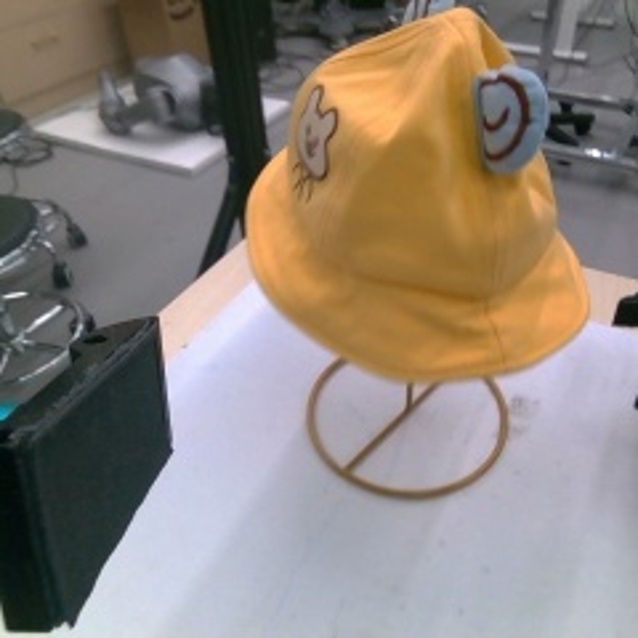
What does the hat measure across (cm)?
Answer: 16.5 cm
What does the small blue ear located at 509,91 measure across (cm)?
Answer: 2.9 cm
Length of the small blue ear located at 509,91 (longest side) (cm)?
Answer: 4.1 cm
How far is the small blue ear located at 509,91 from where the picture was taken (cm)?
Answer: 23.2 cm
